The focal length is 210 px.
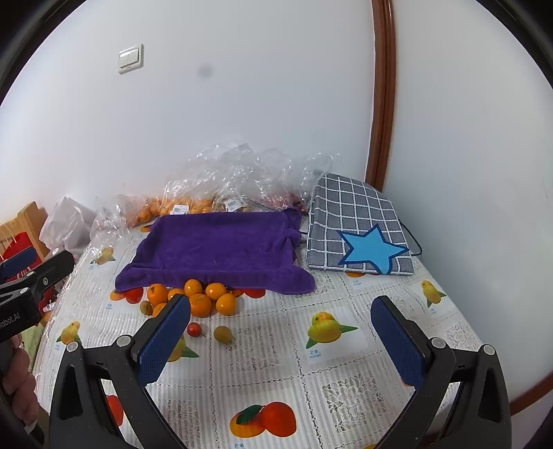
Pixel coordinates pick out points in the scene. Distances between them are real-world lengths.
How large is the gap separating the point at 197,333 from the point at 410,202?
0.644 metres

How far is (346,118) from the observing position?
601 mm

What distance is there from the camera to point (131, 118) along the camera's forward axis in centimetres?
46.7

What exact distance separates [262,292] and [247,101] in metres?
0.522

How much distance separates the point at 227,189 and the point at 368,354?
52.1 cm

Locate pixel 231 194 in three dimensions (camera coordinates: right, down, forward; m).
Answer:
(-0.134, -0.110, 0.567)

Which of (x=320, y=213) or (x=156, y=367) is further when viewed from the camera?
(x=320, y=213)

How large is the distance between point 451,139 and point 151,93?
83.1cm

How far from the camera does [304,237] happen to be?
50.7 cm

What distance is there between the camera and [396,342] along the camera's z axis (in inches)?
3.01

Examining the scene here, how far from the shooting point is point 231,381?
232 millimetres

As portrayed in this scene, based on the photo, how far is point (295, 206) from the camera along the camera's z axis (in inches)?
21.70

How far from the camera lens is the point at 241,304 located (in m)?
0.345

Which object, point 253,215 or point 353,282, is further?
point 253,215

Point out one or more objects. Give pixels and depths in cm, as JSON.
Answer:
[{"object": "greenish fruit", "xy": [223, 334], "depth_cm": 27.9}, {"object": "red fruit", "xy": [194, 329], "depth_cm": 28.1}]

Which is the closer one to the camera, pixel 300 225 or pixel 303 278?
pixel 303 278

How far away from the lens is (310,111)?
0.575 m

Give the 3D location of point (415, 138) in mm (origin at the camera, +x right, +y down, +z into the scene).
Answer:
(396, -282, 483)
